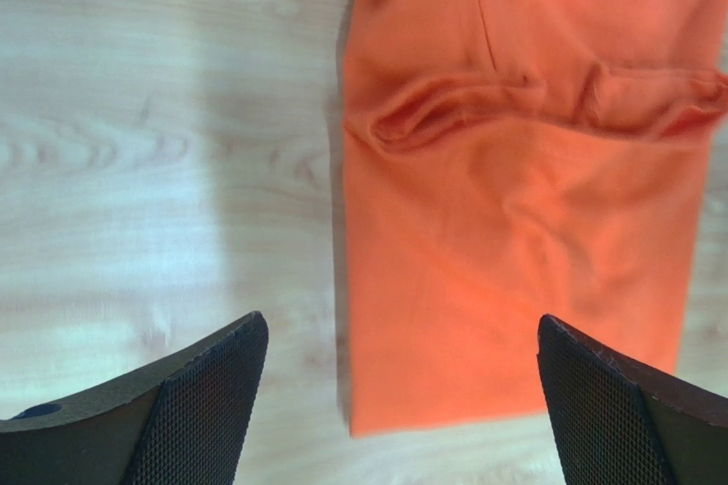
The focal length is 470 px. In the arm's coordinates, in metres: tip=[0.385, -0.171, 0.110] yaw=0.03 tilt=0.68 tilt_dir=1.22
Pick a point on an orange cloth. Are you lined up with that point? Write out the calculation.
Orange cloth: pixel (536, 107)
Going straight down, the gripper lands at: (346, 253)
Error right in the image ≈ 0.102 m
Error up in the image ≈ 0.075 m
Image right, in the arm's axes = (cos(yaw), sin(yaw)) = (cos(0.03), sin(0.03)) = (1.000, 0.030)
Image up, in the arm's axes = (-sin(yaw), cos(yaw)) = (-0.030, 1.000)
Move = error right × image right + error up × image up = 0.102 × (1.000, 0.030) + 0.075 × (-0.030, 1.000) = (0.100, 0.078) m
Target = tip + move = (0.385, -0.171) + (0.100, 0.078) = (0.485, -0.093) m
Distance to move = √(0.100² + 0.078²) = 0.127 m
Lined up (within 0.02 m)? 0.127 ≥ 0.02, so no
